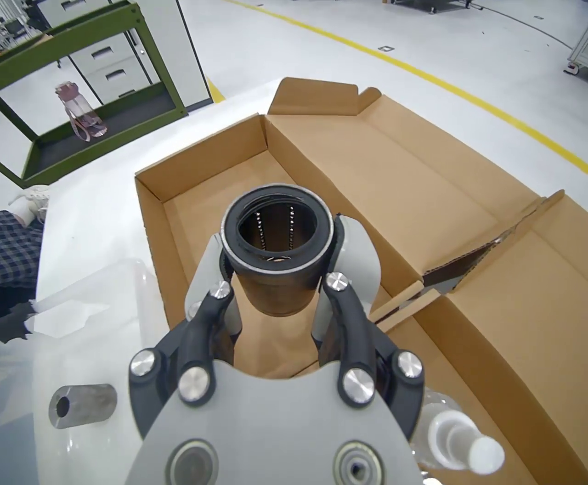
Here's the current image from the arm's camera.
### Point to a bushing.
83,406

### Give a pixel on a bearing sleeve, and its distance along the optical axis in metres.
275,275, 0.1 metres

